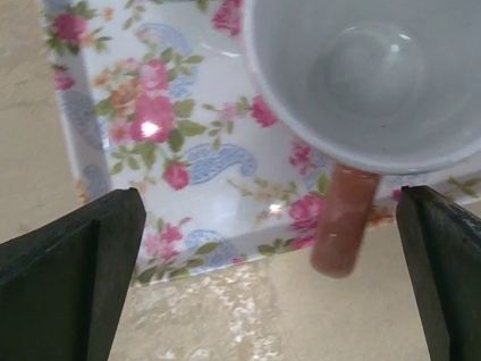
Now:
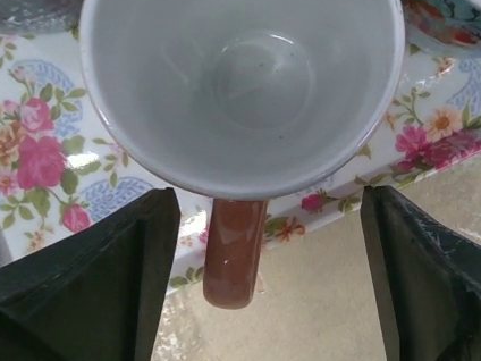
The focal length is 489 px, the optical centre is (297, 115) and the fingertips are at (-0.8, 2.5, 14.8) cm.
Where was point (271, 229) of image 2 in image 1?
[372, 210]
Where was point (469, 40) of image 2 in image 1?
out of view
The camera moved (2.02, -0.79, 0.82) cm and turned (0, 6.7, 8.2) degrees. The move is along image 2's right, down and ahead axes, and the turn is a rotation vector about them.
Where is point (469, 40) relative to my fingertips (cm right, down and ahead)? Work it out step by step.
In image 1: out of view, so can't triangulate
Estimated depth ≈ 14.8 cm
Right of the camera = (x - centre x) × depth / focal length = (469 - 297) × 14.8 / 489 = 5.2 cm
Down from the camera = (y - centre y) × depth / focal length = (40 - 115) × 14.8 / 489 = -2.3 cm
From the fingertips = (right, down, depth) - fingertips = (5.2, -2.3, 14.8) - (-0.8, 2.5, 14.8) = (6.0, -4.8, 0.0) cm
Would the fingertips close on that exact spot? no
